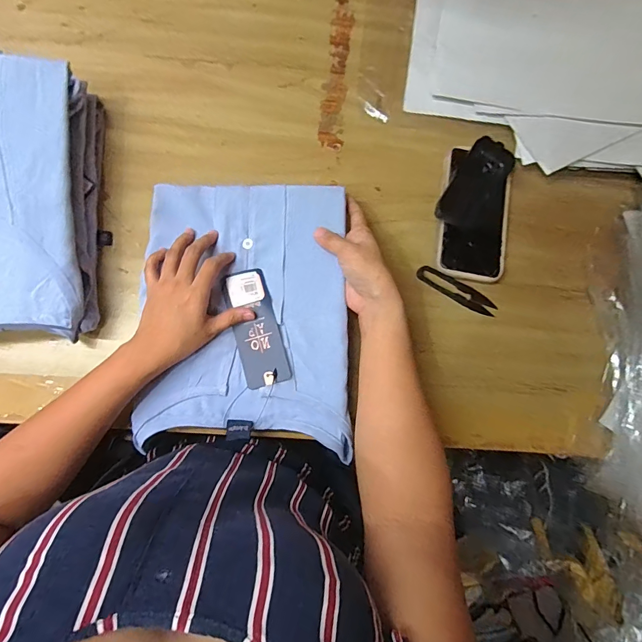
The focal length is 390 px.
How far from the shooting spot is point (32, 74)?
0.352m

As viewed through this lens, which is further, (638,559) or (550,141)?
(638,559)

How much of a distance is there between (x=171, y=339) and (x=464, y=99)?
451mm

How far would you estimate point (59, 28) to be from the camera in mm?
435

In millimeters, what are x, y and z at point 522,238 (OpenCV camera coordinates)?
(237, -100, 502)

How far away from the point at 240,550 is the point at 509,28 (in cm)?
64.8

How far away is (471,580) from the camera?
62.5 centimetres

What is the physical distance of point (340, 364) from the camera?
39.3cm

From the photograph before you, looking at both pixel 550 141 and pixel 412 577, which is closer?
pixel 412 577

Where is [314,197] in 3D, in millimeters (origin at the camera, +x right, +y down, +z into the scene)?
(-10, -130, 414)

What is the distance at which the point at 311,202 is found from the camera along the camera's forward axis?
0.413 metres

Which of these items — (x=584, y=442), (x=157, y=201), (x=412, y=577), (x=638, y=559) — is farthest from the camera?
(x=638, y=559)

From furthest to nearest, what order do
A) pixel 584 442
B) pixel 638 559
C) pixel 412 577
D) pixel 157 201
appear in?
pixel 638 559 → pixel 584 442 → pixel 157 201 → pixel 412 577

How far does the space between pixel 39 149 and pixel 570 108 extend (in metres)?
0.595

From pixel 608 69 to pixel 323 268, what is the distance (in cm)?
45.0

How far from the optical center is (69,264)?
1.139 feet

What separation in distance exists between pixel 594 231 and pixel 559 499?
53.1 centimetres

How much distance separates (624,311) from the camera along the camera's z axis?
49.1 cm

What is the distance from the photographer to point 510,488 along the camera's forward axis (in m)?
0.750

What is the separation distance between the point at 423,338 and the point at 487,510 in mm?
479

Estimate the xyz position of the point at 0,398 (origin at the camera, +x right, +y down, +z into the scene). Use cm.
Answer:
(-33.3, 8.0, 36.7)

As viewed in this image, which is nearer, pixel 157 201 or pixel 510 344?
pixel 157 201

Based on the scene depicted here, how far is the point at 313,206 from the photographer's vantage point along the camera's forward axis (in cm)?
41.2
